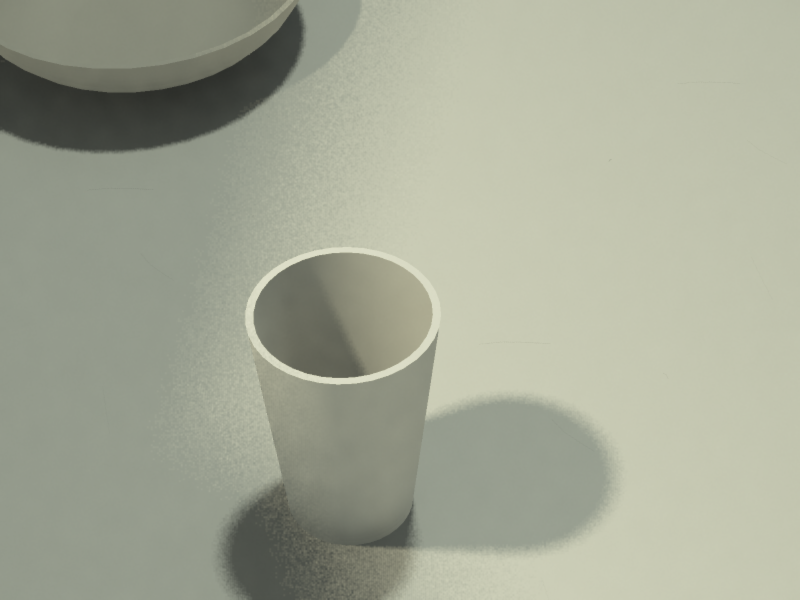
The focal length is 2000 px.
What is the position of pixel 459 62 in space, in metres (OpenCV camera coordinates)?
(0.030, -0.120, 1.008)

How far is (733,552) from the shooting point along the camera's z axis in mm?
781

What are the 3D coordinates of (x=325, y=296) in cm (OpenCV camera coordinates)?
(-2.9, -0.1, 76.7)

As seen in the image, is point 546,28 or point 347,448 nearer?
point 347,448

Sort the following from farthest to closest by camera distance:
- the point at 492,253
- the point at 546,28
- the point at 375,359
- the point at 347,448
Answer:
1. the point at 546,28
2. the point at 492,253
3. the point at 375,359
4. the point at 347,448

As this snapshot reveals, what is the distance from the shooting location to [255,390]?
84.6cm

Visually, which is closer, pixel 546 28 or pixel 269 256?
pixel 269 256

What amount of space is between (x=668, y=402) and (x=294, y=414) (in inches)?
7.36

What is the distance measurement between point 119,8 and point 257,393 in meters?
0.284

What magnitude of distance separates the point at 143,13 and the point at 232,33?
5.1 cm

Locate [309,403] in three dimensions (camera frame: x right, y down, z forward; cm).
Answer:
(-3.2, 3.7, 71.8)

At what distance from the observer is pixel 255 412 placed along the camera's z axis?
83.7 centimetres

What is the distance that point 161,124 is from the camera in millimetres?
975

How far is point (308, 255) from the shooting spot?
75.4 centimetres

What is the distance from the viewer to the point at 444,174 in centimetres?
94.5

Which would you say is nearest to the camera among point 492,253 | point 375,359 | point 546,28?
point 375,359

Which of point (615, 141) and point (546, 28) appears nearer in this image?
point (615, 141)

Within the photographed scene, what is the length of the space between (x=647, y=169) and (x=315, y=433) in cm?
28.3

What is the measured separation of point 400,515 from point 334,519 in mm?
29

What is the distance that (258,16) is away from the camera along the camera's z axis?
3.341 ft

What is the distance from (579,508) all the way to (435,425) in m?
0.073

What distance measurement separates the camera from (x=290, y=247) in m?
0.910

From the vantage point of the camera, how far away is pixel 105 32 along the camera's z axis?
1022 millimetres
